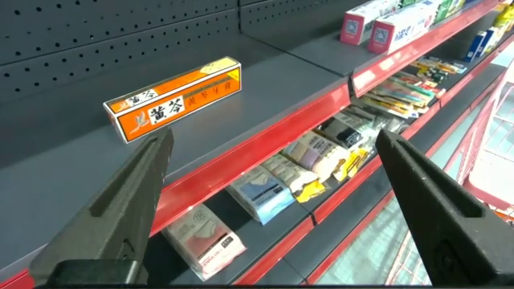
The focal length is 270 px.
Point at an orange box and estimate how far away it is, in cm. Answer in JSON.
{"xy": [173, 98], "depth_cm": 34.0}
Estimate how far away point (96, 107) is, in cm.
40.0
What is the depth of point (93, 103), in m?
0.406
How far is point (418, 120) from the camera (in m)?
1.044
